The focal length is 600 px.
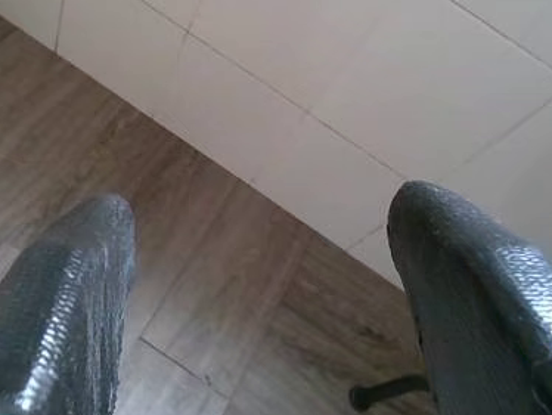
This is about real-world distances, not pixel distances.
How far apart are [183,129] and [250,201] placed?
6.30 inches

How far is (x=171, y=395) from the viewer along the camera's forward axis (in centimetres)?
78.6

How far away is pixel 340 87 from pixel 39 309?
72.0cm

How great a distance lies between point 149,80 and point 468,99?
1.527 ft

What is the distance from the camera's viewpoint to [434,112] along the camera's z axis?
72.7 centimetres

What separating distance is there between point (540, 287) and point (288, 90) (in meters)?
0.75

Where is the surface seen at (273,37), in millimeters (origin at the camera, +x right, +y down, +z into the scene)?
(-4, -211, 738)

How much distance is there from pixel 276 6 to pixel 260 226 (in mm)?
380

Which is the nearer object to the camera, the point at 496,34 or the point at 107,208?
the point at 107,208

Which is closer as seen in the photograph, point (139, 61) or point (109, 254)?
point (109, 254)

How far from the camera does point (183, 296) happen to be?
33.81 inches

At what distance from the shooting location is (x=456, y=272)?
0.255 feet

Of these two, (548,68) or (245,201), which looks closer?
(548,68)

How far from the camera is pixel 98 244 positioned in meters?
0.08

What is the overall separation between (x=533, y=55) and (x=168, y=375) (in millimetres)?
576

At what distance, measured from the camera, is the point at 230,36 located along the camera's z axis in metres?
0.76

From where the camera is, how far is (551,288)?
0.07 m

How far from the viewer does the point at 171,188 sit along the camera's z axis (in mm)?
932

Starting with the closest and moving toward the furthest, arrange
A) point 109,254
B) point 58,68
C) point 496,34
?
point 109,254 → point 496,34 → point 58,68

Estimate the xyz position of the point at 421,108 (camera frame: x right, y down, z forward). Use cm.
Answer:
(17.1, -11.8, 72.8)

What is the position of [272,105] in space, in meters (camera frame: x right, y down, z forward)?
(-0.007, -0.141, 0.831)

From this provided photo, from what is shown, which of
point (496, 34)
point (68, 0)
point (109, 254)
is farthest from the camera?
point (68, 0)

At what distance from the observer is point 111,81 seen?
945 mm
